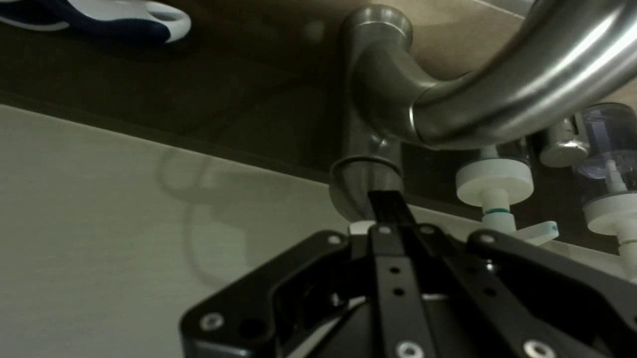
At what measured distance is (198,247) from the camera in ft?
1.002

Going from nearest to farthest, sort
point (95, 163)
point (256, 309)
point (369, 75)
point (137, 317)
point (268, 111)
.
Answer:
point (256, 309) → point (369, 75) → point (137, 317) → point (95, 163) → point (268, 111)

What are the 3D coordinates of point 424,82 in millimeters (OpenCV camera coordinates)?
(51, -48, 181)

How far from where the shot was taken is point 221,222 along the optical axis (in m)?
0.318

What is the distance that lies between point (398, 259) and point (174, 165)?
0.880 feet

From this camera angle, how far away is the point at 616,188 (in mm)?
332

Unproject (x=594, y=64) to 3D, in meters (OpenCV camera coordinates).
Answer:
(0.070, -0.030, 0.094)

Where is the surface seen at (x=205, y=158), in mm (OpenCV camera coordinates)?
(-105, -19, 331)

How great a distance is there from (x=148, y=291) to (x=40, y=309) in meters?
0.070

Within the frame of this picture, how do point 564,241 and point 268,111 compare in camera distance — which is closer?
point 268,111

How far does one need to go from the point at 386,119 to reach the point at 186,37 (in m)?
0.237

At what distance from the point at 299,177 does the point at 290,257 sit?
0.242 m

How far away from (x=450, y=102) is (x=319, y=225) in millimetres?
221

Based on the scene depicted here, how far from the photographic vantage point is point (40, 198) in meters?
0.284

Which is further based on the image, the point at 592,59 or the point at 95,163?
the point at 95,163

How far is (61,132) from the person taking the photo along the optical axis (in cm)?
30.5

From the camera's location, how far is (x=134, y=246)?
0.957 ft

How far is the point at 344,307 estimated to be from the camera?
0.122 meters

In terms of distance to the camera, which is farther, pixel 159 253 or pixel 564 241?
pixel 564 241

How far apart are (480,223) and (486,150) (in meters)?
0.103

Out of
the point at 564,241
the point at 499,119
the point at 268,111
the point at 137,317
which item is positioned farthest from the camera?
the point at 564,241

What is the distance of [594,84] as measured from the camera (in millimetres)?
98

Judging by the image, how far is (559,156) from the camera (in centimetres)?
32.9
